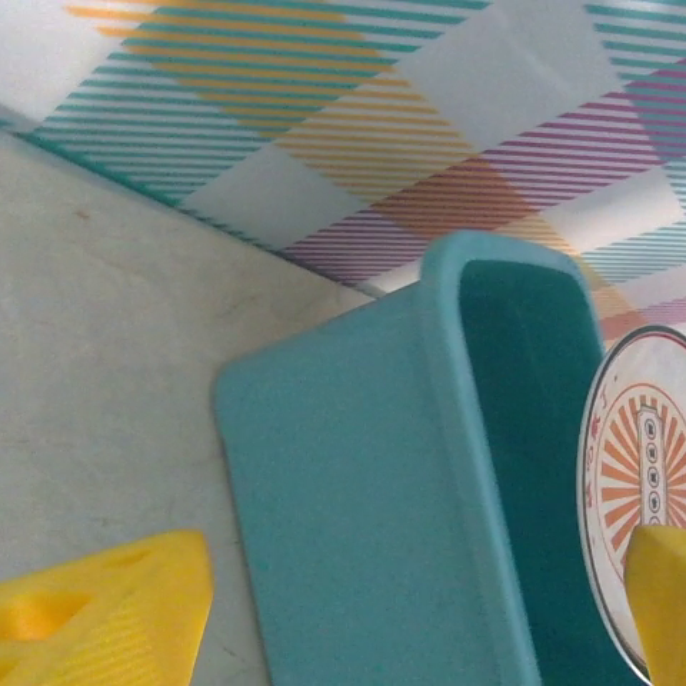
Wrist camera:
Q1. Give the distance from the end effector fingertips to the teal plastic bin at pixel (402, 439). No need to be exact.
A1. about 151 mm

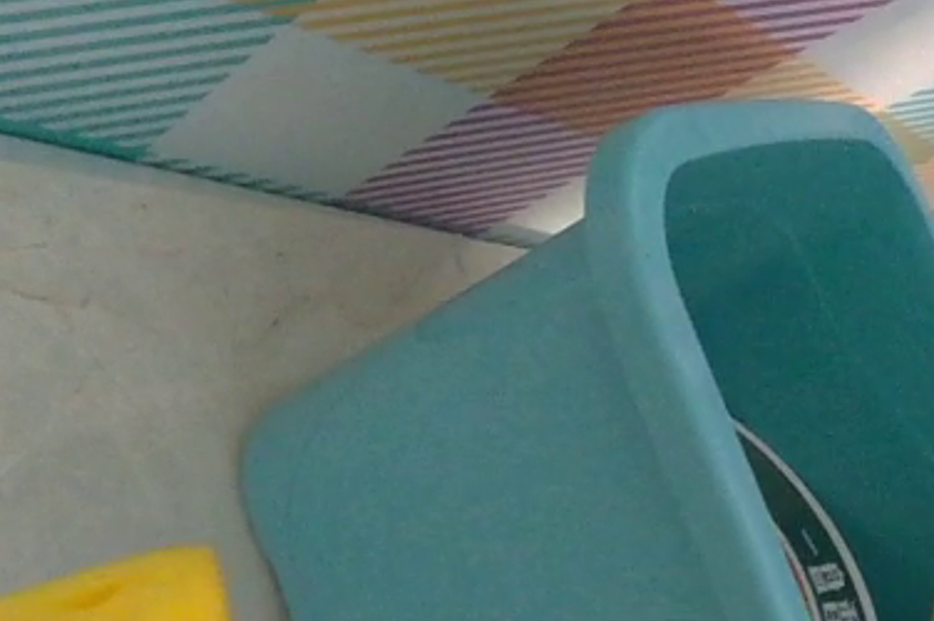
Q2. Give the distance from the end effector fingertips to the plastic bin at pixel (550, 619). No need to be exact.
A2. about 153 mm

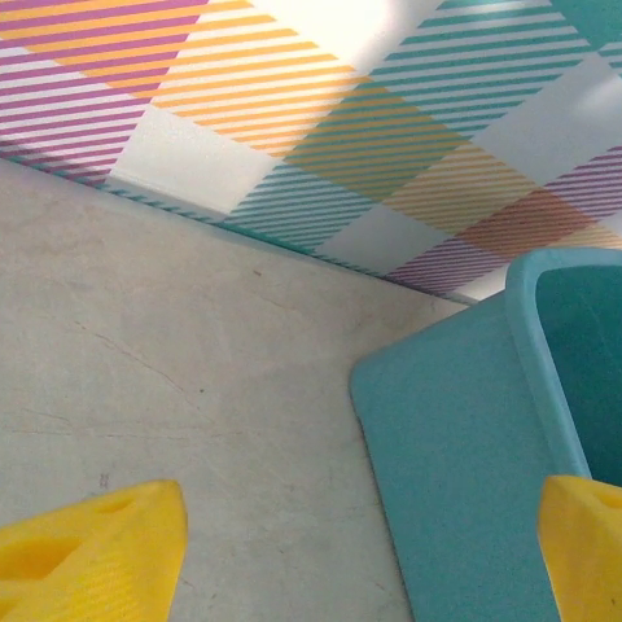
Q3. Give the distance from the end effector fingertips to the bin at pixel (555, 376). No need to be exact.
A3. about 205 mm

